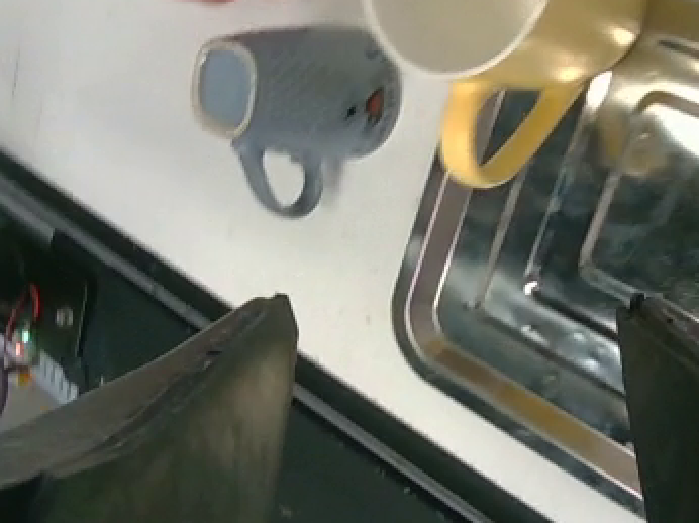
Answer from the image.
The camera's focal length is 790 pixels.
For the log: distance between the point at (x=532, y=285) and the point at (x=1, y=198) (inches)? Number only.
19.1
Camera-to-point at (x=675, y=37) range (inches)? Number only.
12.0
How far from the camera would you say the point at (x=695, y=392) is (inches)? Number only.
3.8
